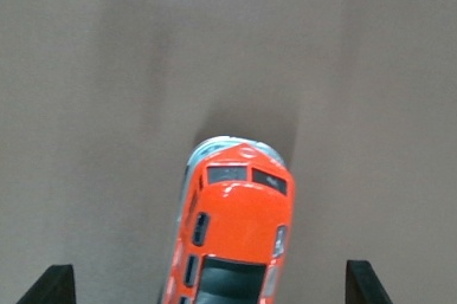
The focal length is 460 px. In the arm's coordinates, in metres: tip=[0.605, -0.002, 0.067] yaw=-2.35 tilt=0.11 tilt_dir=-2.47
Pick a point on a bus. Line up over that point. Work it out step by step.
Bus: at (229, 265)
Spot straight below the gripper: (210, 247)
Offset right in the image: about 0.008 m
Offset up in the image: about -0.008 m
Image right, in the arm's axes = (cos(yaw), sin(yaw)) = (cos(-2.35), sin(-2.35)) = (-0.703, -0.711)
Image up, in the arm's axes = (-sin(yaw), cos(yaw)) = (0.711, -0.703)
Move = offset right * image right + offset up * image up = 0.008 * (-0.703, -0.711) + (-0.008) * (0.711, -0.703) = (-0.011, 0.000) m
Target = tip + move = (0.605, -0.002) + (-0.011, 0.000) = (0.594, -0.002) m
Distance to move = sqrt((-0.011)^2 + 0.000^2) = 0.011 m
Already lined up (within 0.02 m)? 0.011 < 0.02, so yes
